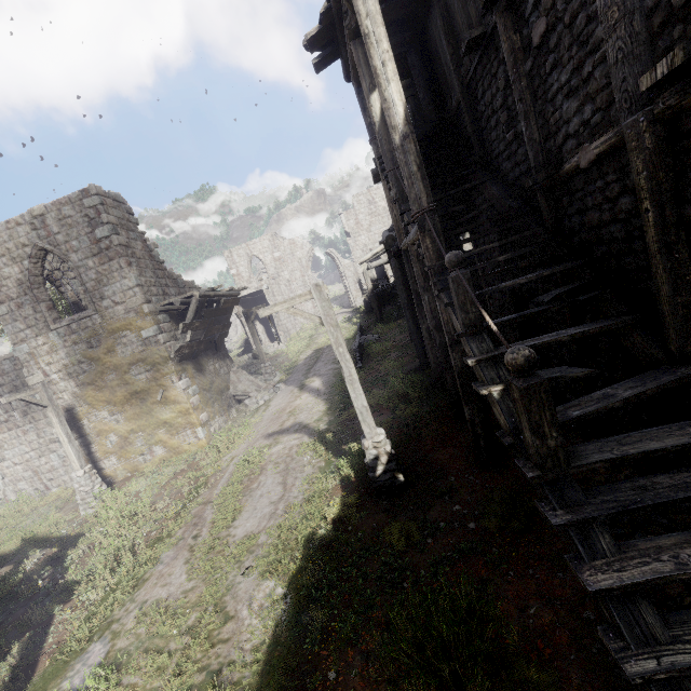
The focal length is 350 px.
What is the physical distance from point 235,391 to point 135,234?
8754 millimetres

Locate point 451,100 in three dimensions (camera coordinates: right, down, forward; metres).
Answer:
(2.83, -6.50, 9.19)

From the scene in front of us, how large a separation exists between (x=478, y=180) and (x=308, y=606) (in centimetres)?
902

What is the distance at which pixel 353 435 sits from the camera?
1100 centimetres

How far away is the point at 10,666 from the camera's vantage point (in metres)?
6.80

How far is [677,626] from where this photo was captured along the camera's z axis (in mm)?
2768

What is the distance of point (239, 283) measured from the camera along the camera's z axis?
1495 inches

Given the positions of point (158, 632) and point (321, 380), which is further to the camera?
point (321, 380)

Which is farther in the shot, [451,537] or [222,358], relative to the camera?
[222,358]

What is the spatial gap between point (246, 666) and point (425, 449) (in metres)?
5.52

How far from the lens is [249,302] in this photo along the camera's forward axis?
36250mm

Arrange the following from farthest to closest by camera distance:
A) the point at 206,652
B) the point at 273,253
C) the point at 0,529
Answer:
the point at 273,253 > the point at 0,529 > the point at 206,652

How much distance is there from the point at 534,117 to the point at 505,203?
182cm

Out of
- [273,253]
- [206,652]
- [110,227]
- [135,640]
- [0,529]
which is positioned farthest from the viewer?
[273,253]

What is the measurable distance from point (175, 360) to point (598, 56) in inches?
598

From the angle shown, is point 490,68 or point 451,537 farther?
point 490,68

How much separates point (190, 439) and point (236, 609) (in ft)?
33.3

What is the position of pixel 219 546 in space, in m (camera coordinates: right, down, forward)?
(-2.81, 4.50, 7.72)

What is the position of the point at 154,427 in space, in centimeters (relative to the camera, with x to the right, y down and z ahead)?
(-810, 347, 1469)

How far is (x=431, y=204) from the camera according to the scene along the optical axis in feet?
20.6

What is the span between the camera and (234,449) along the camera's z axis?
13102 millimetres

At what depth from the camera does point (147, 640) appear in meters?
5.92

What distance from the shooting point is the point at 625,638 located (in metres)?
2.78
